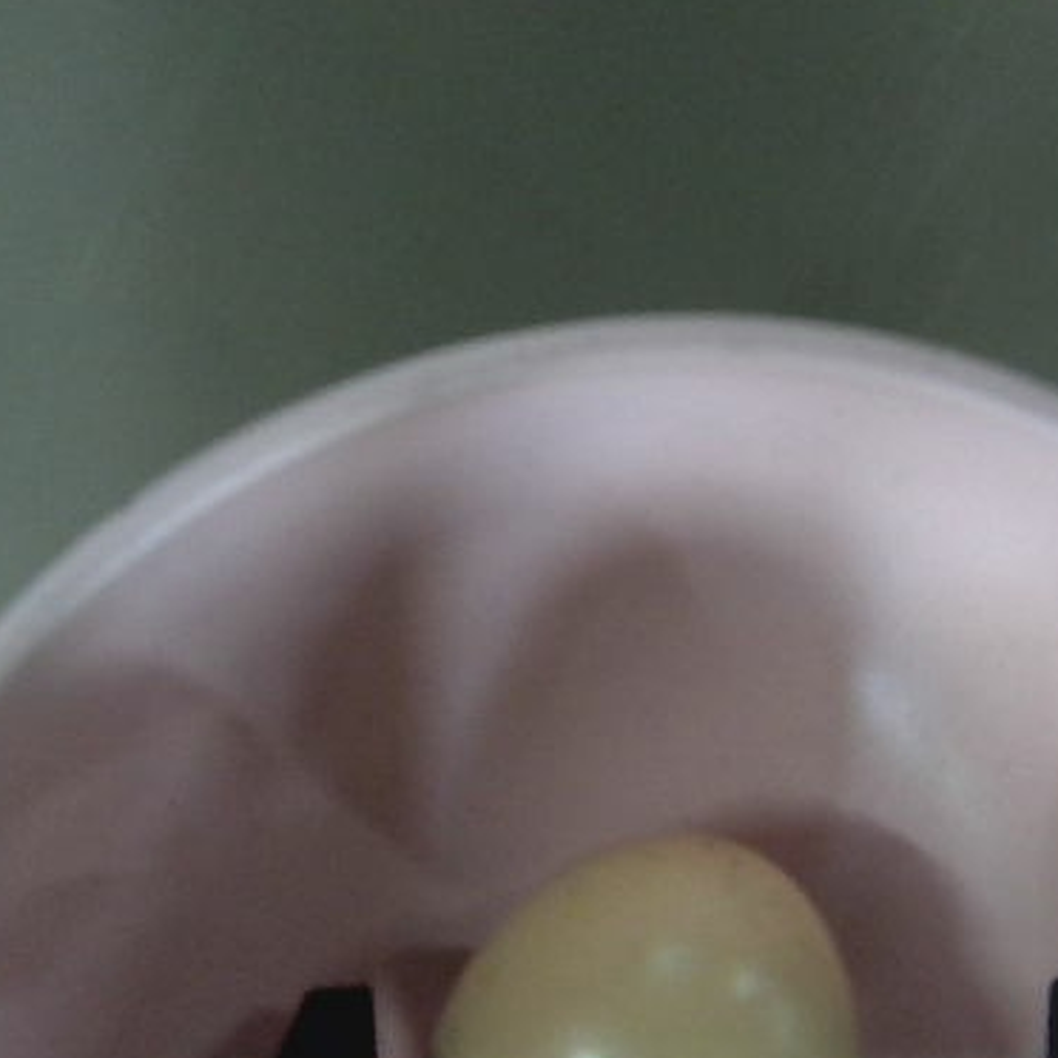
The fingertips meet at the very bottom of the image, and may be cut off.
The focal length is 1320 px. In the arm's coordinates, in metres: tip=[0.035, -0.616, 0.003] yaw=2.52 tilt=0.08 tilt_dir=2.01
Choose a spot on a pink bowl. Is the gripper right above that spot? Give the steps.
Pink bowl: at (843, 598)
Spot straight below the gripper: (709, 1031)
Gap right in the picture ≈ 0.011 m
Gap up in the picture ≈ 0.057 m
Picture right, in the arm's axes = (cos(yaw), sin(yaw)) = (cos(2.52), sin(2.52)) = (-0.813, 0.582)
Picture up, in the arm's axes = (-sin(yaw), cos(yaw)) = (-0.582, -0.813)
Move = gap right × picture right + gap up × picture up = 0.011 × (-0.813, 0.582) + 0.057 × (-0.582, -0.813) = (-0.042, -0.040) m
Goal = tip + move = (0.035, -0.616) + (-0.042, -0.040) = (-0.007, -0.656) m
Distance to move = √((-0.042)² + (-0.040)²) = 0.058 m
Lined up (within 0.02 m)? 0.058 ≥ 0.02, so no
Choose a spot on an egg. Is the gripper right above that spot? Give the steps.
Egg: at (647, 1045)
Spot straight below the gripper: (709, 1031)
Gap right in the picture ≈ -0.012 m
Gap up in the picture ≈ 0.020 m
Picture right, in the arm's axes = (cos(yaw), sin(yaw)) = (cos(2.52), sin(2.52)) = (-0.813, 0.582)
Picture up, in the arm's axes = (-sin(yaw), cos(yaw)) = (-0.582, -0.813)
Move = gap right × picture right + gap up × picture up = -0.012 × (-0.813, 0.582) + 0.020 × (-0.582, -0.813) = (-0.002, -0.023) m
Goal = tip + move = (0.035, -0.616) + (-0.002, -0.023) = (0.033, -0.639) m
Distance to move = √((-0.002)² + (-0.023)²) = 0.023 m
Lined up (within 0.02 m)? 0.023 ≥ 0.02, so no
